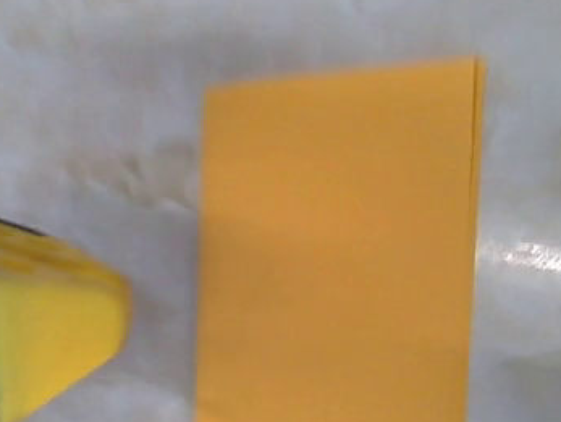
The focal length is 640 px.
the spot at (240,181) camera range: 0.230 meters
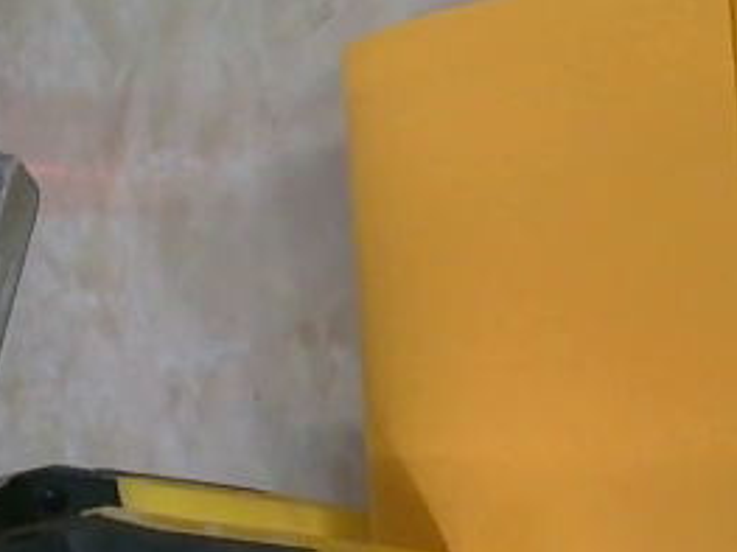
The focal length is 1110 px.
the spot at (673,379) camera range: 0.171 meters
